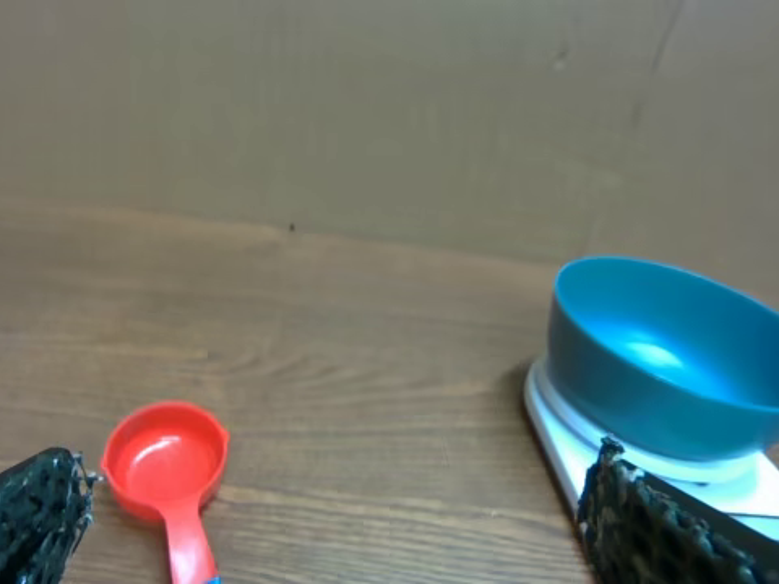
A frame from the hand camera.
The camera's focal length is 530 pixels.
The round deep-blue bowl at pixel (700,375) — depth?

0.388 m

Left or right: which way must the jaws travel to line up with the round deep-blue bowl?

right

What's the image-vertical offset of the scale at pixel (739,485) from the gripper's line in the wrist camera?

0.181 m down

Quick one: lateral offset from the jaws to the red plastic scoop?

0.101 m left

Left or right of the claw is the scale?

right

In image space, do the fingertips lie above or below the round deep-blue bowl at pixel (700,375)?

below

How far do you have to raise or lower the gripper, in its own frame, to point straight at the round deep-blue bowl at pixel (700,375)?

0.153 m down

